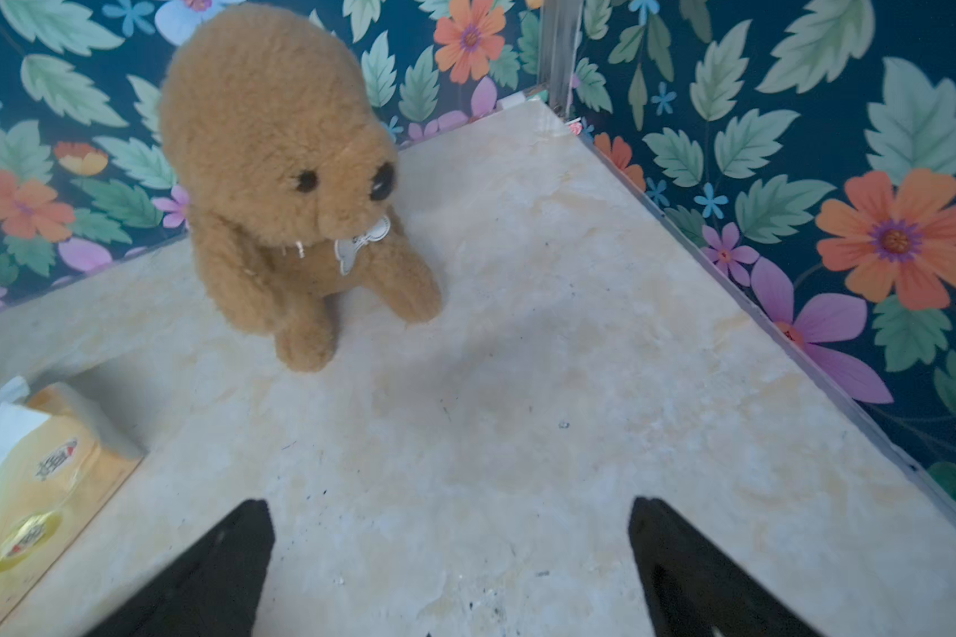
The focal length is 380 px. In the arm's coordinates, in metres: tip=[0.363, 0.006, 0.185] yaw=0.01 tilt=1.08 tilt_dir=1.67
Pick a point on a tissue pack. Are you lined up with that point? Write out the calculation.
Tissue pack: pixel (18, 491)
Spot straight below the gripper: (488, 560)
Offset right in the picture ≈ -0.317 m
Offset up in the picture ≈ 0.035 m
Picture right, in the arm's axes = (cos(yaw), sin(yaw)) = (cos(0.01), sin(0.01)) = (1.000, 0.010)
Picture up, in the arm's axes = (-sin(yaw), cos(yaw)) = (-0.010, 1.000)
Move = offset right * picture right + offset up * picture up = -0.317 * (1.000, 0.010) + 0.035 * (-0.010, 1.000) = (-0.317, 0.032) m
Goal = tip + move = (0.363, 0.006) + (-0.317, 0.032) = (0.046, 0.038) m
Distance to move = sqrt((-0.317)^2 + 0.032^2) = 0.319 m
Lined up (within 0.02 m)? 0.319 >= 0.02, so no
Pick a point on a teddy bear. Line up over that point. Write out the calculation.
Teddy bear: pixel (281, 166)
Spot straight below the gripper: (488, 560)
Offset right in the picture ≈ -0.081 m
Offset up in the picture ≈ 0.145 m
Picture right, in the arm's axes = (cos(yaw), sin(yaw)) = (cos(0.01), sin(0.01)) = (1.000, 0.010)
Picture up, in the arm's axes = (-sin(yaw), cos(yaw)) = (-0.010, 1.000)
Move = offset right * picture right + offset up * picture up = -0.081 * (1.000, 0.010) + 0.145 * (-0.010, 1.000) = (-0.082, 0.144) m
Goal = tip + move = (0.363, 0.006) + (-0.082, 0.144) = (0.281, 0.150) m
Distance to move = sqrt((-0.082)^2 + 0.144^2) = 0.166 m
Lined up before moving (within 0.02 m)? 0.166 >= 0.02, so no
